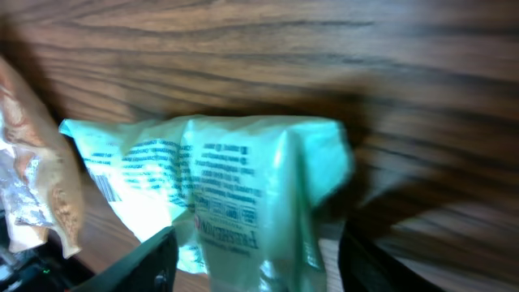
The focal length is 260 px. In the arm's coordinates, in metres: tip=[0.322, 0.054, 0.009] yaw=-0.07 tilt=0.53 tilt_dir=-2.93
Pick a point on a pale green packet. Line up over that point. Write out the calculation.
Pale green packet: pixel (228, 178)
Where the gripper would land: (256, 241)
Offset right in the image ≈ -0.005 m
Offset up in the image ≈ 0.031 m
Image right, in the arm's axes = (cos(yaw), sin(yaw)) = (cos(-0.07), sin(-0.07)) = (0.998, -0.070)
Image up, in the arm's axes = (-sin(yaw), cos(yaw)) = (0.070, 0.998)
Move = offset right × image right + offset up × image up = -0.005 × (0.998, -0.070) + 0.031 × (0.070, 0.998) = (-0.003, 0.031) m
New position = tip + move = (0.322, 0.054) + (-0.003, 0.031) = (0.319, 0.085) m
Distance to move = √((-0.003)² + 0.031²) = 0.031 m
Lined up already (within 0.02 m)? 0.031 ≥ 0.02, so no
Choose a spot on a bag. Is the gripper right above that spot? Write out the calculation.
Bag: pixel (42, 199)
Where the gripper would land: (256, 241)
Offset right in the image ≈ -0.149 m
Offset up in the image ≈ -0.038 m, ignoring height (the point only appears above the landing spot because of the viewpoint)
Image right, in the arm's axes = (cos(yaw), sin(yaw)) = (cos(-0.07), sin(-0.07)) = (0.998, -0.070)
Image up, in the arm's axes = (-sin(yaw), cos(yaw)) = (0.070, 0.998)
Move = offset right × image right + offset up × image up = -0.149 × (0.998, -0.070) + (-0.038) × (0.070, 0.998) = (-0.151, -0.027) m
New position = tip + move = (0.322, 0.054) + (-0.151, -0.027) = (0.171, 0.027) m
Distance to move = √((-0.151)² + (-0.027)²) = 0.153 m
Lined up (within 0.02 m)? 0.153 ≥ 0.02, so no
